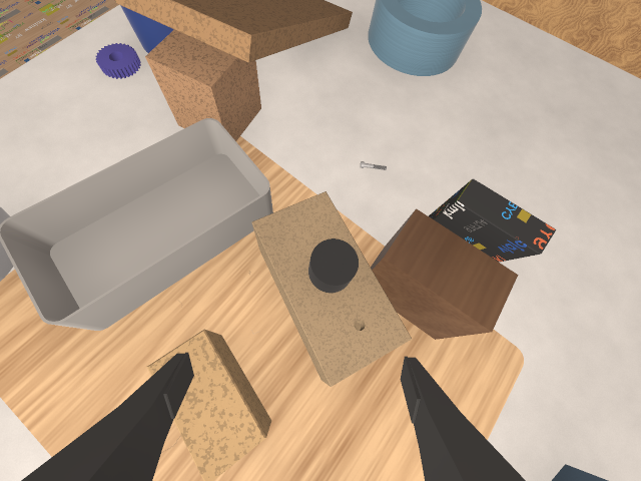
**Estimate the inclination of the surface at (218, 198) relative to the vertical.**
90°

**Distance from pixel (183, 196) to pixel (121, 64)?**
6 inches

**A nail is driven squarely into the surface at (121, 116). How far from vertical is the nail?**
0°

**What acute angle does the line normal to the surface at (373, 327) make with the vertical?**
0°

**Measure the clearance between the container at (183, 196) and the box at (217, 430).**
2 inches

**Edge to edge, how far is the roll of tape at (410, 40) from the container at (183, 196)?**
8 inches

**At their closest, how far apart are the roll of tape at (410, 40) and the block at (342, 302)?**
8 inches

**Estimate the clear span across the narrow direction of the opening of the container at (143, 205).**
3 inches

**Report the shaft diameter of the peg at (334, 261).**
1 inch

